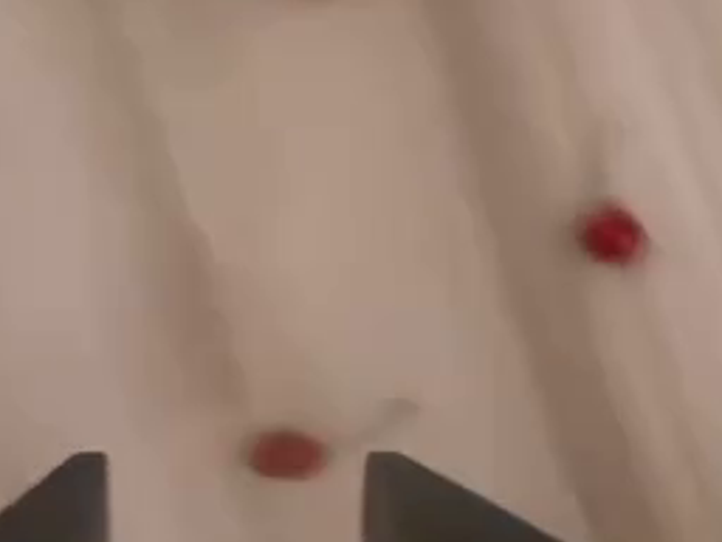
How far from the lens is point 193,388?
356 mm

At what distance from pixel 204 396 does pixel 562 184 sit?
0.165 metres

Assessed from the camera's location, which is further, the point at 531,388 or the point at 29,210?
the point at 531,388

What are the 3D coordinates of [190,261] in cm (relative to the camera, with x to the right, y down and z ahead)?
(-6.8, -0.4, 35.9)

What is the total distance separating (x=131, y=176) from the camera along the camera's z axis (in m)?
0.357

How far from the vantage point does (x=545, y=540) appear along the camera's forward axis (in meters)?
0.087

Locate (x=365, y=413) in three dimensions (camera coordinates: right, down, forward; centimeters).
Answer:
(0.0, 5.7, 36.9)

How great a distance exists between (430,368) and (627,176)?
0.109 metres

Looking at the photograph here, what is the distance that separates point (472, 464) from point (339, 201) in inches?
4.61

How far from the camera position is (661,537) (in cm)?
38.9

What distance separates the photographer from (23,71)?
1.153 ft

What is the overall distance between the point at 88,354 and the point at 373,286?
0.117m

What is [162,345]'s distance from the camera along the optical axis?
355mm

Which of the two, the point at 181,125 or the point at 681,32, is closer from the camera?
the point at 181,125

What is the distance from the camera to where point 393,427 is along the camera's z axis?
370 millimetres

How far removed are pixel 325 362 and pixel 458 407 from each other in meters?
0.056

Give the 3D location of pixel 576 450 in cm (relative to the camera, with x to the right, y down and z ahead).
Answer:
(8.3, 7.2, 38.4)

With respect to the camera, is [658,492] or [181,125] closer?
[181,125]

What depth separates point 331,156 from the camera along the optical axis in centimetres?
37.2

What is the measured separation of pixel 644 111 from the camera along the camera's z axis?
1.297 feet
